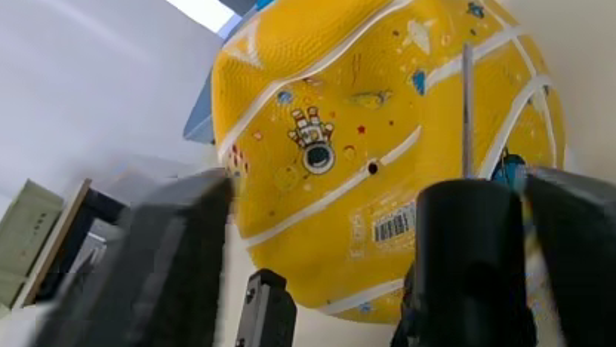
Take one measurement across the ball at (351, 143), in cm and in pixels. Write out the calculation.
True size: about 16.3 cm
Endpoints: (244, 241), (501, 6)
Size in pixels = sqrt((501 - 244)^2 + (241 - 6)^2) = 348 px
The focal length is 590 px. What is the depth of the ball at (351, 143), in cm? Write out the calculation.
Depth = focal length * true size / size in pixels = 590 * 16.3 / 348 = 27.6 cm
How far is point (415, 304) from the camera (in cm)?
9.2
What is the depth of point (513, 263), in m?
0.09
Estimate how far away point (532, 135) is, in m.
0.22
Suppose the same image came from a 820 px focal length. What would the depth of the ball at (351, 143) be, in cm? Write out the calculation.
Depth = focal length * true size / size in pixels = 820 * 16.3 / 348 = 38.4 cm
